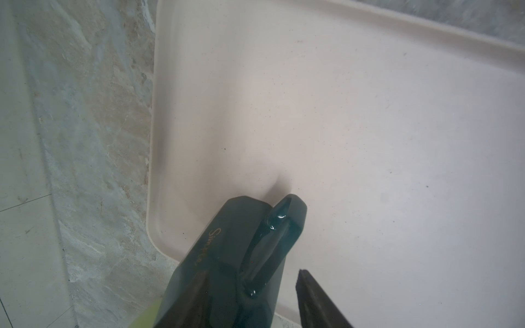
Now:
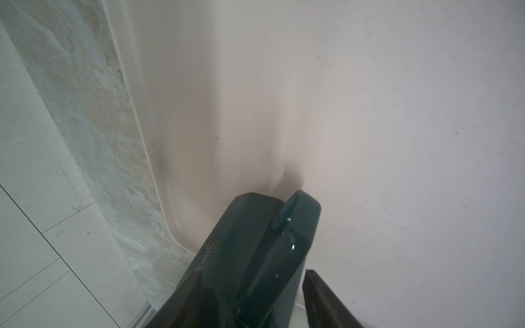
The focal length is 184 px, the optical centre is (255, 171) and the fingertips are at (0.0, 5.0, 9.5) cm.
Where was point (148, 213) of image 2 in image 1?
[123, 212]
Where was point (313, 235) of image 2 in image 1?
[302, 226]
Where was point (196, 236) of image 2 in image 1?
[174, 239]
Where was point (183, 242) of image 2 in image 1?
[160, 245]
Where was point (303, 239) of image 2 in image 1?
[297, 226]
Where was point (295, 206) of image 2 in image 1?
[290, 203]
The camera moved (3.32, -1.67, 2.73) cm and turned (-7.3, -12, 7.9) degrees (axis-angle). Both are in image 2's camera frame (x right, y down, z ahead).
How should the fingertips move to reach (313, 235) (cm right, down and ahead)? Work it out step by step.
Match in image 1: (302, 226)
Lens distortion: small
Without the rotation = (302, 226) rotated by (7.3, 12, -7.9) degrees = (350, 195)
Parallax in y = 195 − 235 = -40 px
Pixels from centre = 195 − 171 = 24 px
Depth = (focal length × move down − pixels from centre × move ahead) ÷ parallax = (184 × (-1.67) − 24 × 2.73) ÷ (-40) = (-307.28 − 65.52) ÷ (-40) = -372.8 ÷ (-40) = 9.3 cm
Right of the camera ≈ 2.9 cm
Down from the camera ≈ 3.0 cm
From the fingertips = (right, down, depth) − fingertips = (2.9, 3.0, 9.3) − (0.0, 5.0, 9.5) = (2.9, -2.0, -0.2) cm
Would closing now pinch that exact spot? no
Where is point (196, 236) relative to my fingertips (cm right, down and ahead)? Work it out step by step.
Match in image 1: (174, 239)
Lens distortion: small
Without the rotation = (174, 239) rotated by (7.3, 12, -7.9) degrees = (226, 217)
Parallax in x = 226 − 196 = 30 px
Pixels from centre = 226 − 255 = -29 px
Depth = (focal length × move right − pixels from centre × move ahead) ÷ parallax = (184 × 3.32 − (-29) × 2.73) ÷ 30 = (610.88 − (-79.17)) ÷ 30 = 690.05 ÷ 30 = 23.0 cm
Right of the camera ≈ -7.4 cm
Down from the camera ≈ 7.5 cm
From the fingertips = (right, down, depth) − fingertips = (-7.4, 7.5, 23.0) − (0.0, 5.0, 9.5) = (-7.4, 2.5, 13.5) cm
Would closing now pinch that exact spot? no
